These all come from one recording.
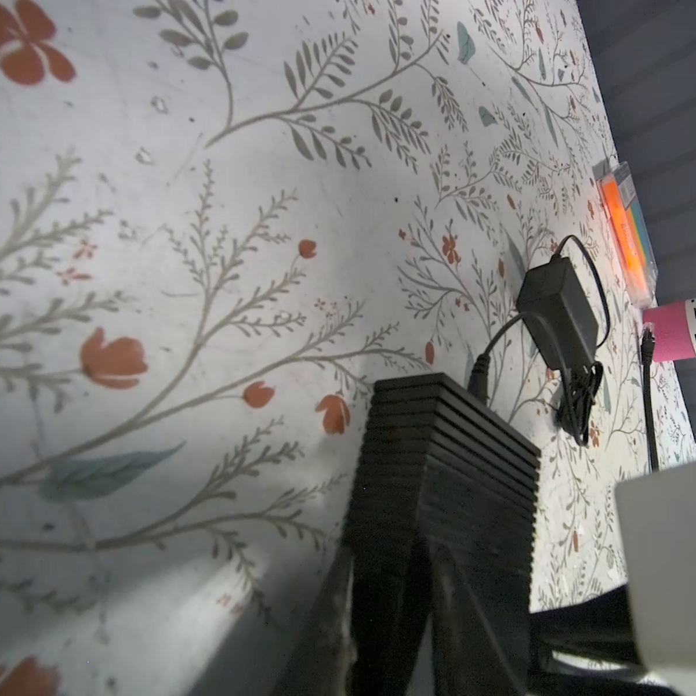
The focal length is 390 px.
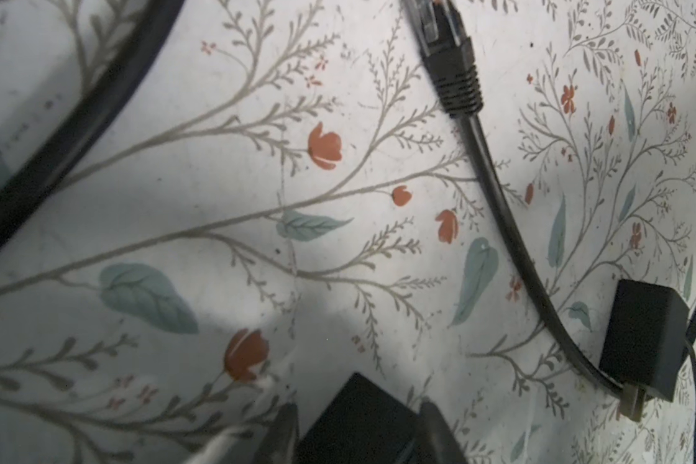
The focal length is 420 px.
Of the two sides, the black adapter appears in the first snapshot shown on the right.
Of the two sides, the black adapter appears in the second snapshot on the right.
